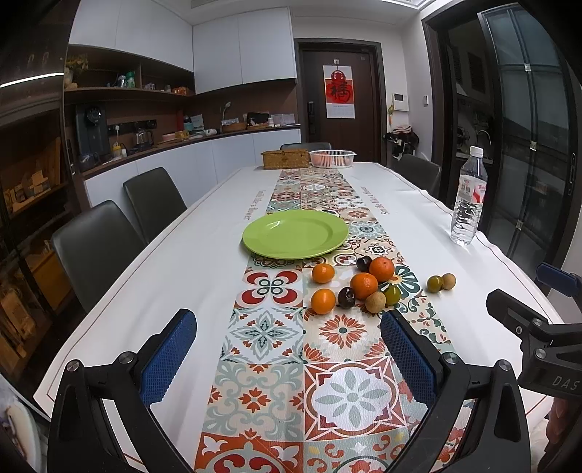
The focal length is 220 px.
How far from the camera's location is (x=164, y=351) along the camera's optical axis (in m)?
0.073

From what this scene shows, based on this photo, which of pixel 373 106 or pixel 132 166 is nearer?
pixel 132 166

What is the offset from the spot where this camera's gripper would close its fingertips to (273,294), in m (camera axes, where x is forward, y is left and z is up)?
(0.197, 0.022, -0.036)

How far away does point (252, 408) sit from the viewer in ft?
0.582

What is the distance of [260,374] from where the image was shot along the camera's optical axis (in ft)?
0.701

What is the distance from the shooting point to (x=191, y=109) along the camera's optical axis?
2.008 meters

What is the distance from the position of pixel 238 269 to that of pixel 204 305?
0.099 metres

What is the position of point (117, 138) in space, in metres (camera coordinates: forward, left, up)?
(1.129, 1.247, 0.789)

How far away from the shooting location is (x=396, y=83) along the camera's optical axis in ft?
5.804

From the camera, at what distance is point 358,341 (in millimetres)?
241

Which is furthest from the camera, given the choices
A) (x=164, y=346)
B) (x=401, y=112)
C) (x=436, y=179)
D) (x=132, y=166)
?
(x=401, y=112)

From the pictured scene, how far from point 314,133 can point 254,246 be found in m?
2.331

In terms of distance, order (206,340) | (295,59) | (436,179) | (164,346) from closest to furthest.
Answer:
1. (164,346)
2. (206,340)
3. (436,179)
4. (295,59)

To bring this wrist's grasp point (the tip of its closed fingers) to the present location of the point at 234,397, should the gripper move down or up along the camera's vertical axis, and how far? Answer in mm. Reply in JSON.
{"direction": "down", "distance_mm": 120}

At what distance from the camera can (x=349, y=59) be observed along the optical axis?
5.969ft

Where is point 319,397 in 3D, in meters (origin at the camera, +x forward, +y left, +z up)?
(0.185, -0.031, -0.149)

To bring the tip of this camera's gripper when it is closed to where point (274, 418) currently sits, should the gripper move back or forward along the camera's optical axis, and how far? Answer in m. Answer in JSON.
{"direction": "forward", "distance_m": 0.037}

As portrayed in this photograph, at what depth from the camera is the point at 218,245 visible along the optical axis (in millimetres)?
473

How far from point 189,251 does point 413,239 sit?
49.4 centimetres

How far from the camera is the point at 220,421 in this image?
0.533ft

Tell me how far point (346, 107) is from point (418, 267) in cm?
245.8

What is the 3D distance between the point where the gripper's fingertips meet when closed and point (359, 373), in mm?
145

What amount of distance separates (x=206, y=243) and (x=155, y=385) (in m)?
0.450

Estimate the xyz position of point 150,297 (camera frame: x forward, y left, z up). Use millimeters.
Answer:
(331, 242, -87)

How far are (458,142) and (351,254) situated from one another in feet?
7.808

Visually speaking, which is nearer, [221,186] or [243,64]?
[221,186]

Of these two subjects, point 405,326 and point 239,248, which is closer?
point 405,326
